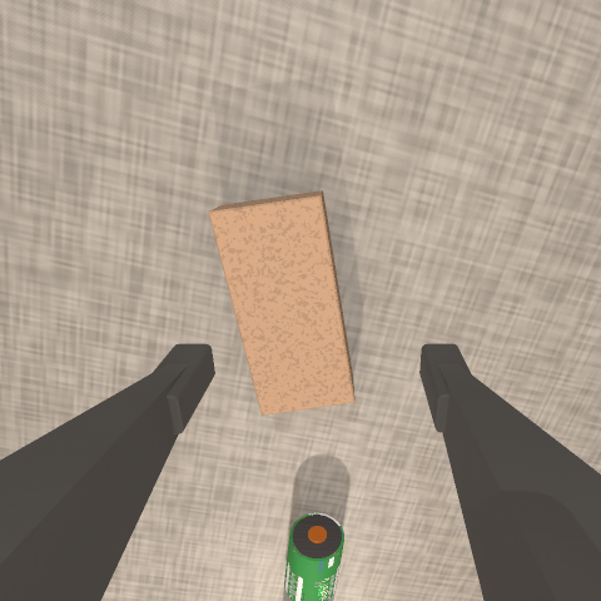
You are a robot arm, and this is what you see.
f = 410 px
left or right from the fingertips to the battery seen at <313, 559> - left
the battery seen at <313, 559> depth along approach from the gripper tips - 5.0 centimetres
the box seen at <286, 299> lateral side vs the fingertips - left
